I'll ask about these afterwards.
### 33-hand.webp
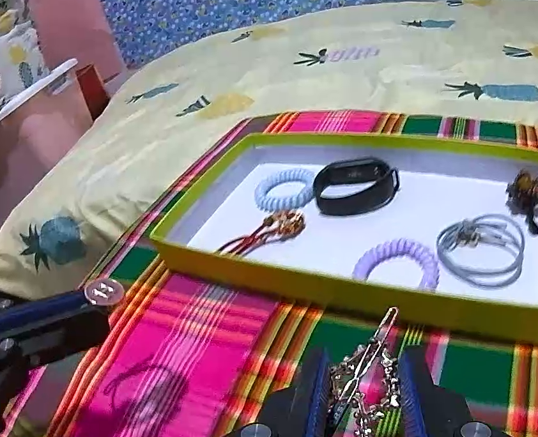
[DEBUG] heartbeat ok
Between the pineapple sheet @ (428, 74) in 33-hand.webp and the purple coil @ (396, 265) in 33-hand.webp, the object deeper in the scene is the pineapple sheet.
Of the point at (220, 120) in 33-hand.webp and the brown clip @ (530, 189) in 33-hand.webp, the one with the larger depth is the point at (220, 120) in 33-hand.webp.
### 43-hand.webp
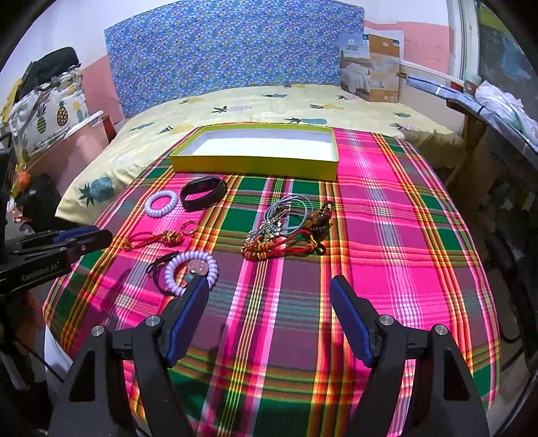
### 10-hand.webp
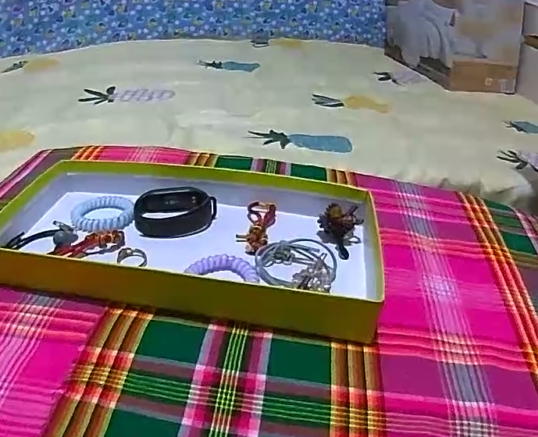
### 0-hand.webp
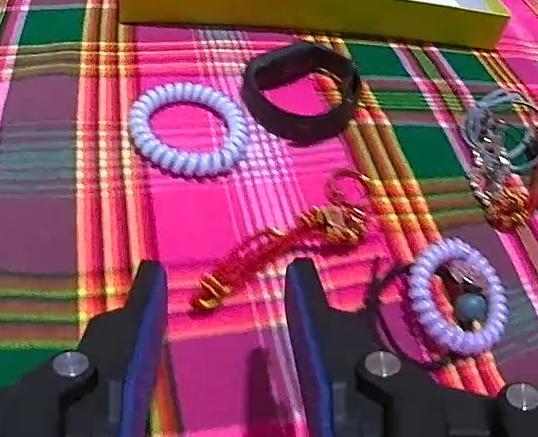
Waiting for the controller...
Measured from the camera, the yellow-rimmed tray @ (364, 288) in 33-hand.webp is 19.8 cm away.
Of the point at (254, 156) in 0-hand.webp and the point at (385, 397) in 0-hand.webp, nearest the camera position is the point at (385, 397) in 0-hand.webp.
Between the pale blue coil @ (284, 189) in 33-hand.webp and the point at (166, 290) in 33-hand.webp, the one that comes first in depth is the point at (166, 290) in 33-hand.webp.
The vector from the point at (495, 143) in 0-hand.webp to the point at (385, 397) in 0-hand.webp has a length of 22.6 cm.
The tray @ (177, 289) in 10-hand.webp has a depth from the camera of 28.4 cm.
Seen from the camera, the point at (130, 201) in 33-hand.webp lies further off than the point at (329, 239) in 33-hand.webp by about 32.0 cm.
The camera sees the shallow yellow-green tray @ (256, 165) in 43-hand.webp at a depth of 29.9 cm.
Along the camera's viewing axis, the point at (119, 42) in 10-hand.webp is 137.7 cm out.
